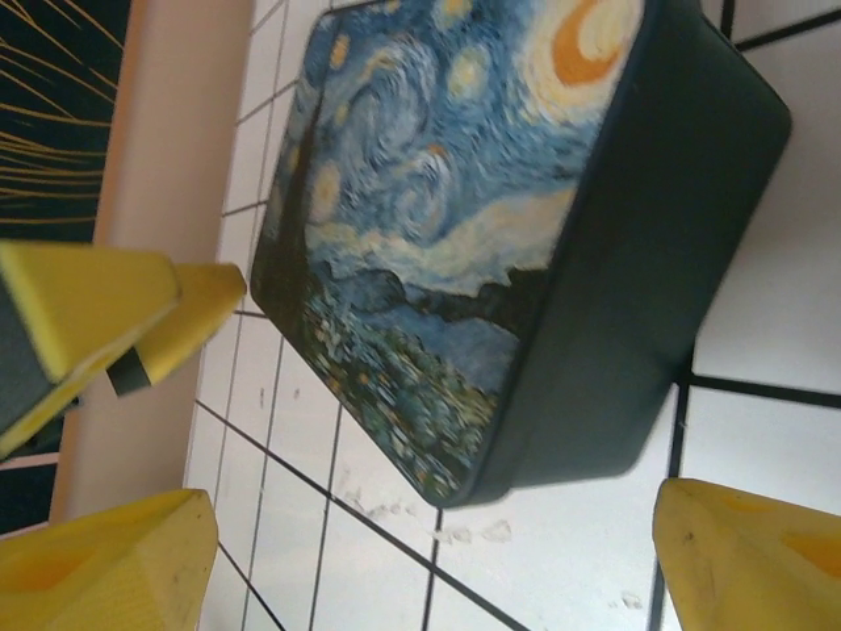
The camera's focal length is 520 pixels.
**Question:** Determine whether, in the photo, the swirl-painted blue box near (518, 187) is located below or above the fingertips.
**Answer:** above

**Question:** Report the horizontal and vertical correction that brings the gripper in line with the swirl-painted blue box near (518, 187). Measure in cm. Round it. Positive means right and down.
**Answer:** (2, -5)

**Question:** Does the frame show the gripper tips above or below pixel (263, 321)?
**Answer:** below

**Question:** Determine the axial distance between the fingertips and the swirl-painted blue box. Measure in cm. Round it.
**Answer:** 5

